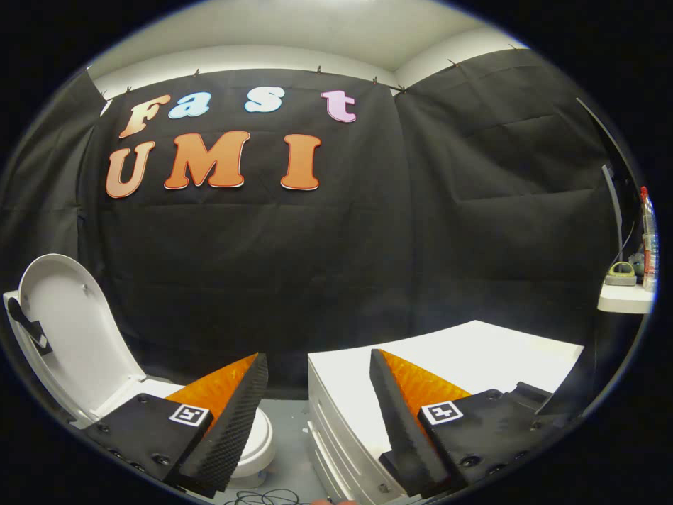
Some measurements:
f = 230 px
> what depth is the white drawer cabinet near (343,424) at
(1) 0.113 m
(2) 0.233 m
(2) 0.233 m
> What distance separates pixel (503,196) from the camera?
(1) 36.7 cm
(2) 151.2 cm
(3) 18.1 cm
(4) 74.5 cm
(4) 74.5 cm
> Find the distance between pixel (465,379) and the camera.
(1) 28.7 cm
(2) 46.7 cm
(1) 28.7 cm
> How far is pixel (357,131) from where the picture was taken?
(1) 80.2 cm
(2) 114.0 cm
(2) 114.0 cm
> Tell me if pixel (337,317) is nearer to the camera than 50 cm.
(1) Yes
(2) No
(2) No
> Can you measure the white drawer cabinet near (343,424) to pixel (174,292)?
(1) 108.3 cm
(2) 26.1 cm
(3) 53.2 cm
(1) 108.3 cm
